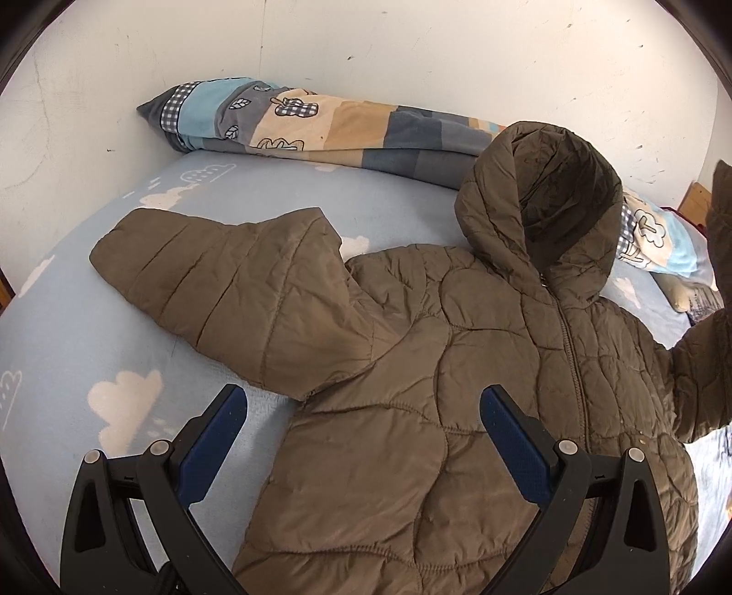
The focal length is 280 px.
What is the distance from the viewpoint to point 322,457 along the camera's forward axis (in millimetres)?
150

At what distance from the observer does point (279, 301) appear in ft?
0.658

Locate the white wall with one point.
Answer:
[366,45]

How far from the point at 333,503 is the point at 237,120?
64.5 centimetres

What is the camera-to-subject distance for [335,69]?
2.391 ft

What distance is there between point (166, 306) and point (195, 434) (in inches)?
8.23

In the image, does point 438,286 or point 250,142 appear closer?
point 438,286

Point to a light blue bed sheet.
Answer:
(68,343)

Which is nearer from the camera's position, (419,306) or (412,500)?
(412,500)

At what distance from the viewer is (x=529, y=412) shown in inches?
7.42

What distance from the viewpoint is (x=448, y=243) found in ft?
1.301

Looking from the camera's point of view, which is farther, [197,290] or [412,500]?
[197,290]

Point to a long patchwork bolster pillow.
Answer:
(320, 123)

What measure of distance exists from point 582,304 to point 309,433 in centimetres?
35.1

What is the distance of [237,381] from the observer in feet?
0.699

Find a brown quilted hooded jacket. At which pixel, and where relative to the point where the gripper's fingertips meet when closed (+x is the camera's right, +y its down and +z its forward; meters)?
[457, 389], offset (0.068, 0.027, 0.064)

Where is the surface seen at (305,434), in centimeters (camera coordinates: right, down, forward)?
(-3.8, 8.1, 16.3)

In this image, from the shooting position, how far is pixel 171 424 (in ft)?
0.590

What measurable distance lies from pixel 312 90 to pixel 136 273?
934 mm

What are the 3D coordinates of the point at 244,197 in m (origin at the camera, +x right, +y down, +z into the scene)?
(-0.207, -0.187, 0.428)

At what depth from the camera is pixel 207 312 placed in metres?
0.214
